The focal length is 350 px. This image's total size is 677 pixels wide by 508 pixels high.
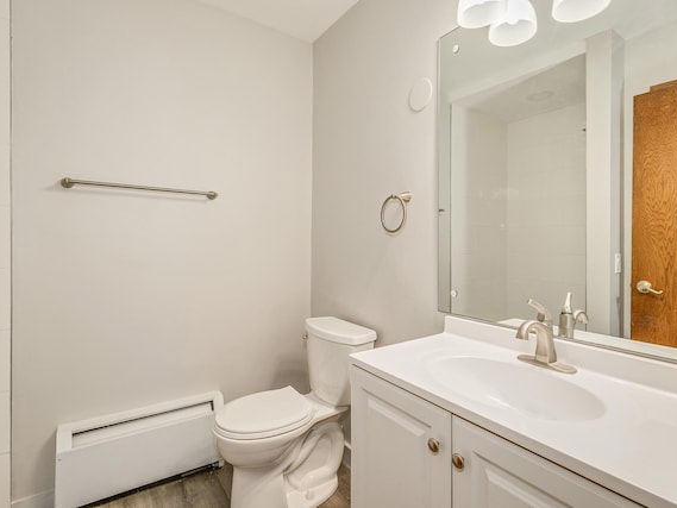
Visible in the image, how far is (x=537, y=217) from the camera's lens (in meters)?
1.15

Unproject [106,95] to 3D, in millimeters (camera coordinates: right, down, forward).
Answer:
(-1069, -729, 1592)

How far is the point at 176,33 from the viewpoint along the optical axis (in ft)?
5.74

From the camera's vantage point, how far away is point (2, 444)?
137 centimetres

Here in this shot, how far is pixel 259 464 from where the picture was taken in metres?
1.36

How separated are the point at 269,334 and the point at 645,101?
6.20 ft

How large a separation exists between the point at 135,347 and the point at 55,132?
1025 mm

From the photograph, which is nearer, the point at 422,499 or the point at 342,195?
the point at 422,499

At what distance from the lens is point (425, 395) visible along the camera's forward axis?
2.79ft

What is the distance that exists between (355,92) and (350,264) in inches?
36.0

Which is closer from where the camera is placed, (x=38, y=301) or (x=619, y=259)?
(x=619, y=259)

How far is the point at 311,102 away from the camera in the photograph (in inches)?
86.3

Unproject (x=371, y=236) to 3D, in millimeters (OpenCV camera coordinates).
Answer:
(166, -89, 1729)

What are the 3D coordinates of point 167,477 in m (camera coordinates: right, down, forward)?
(-0.81, 1.06, 1.63)

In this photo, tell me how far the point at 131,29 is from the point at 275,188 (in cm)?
100

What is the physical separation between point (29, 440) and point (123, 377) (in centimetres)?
39

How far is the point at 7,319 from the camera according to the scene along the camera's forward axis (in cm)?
138

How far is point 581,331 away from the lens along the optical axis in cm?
103

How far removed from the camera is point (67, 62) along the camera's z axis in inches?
59.4

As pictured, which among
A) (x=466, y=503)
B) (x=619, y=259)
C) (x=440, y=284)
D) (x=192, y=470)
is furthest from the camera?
(x=192, y=470)

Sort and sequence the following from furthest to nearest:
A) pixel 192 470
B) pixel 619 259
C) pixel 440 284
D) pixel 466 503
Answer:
pixel 192 470, pixel 440 284, pixel 619 259, pixel 466 503

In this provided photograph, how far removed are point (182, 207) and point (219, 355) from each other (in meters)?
0.81
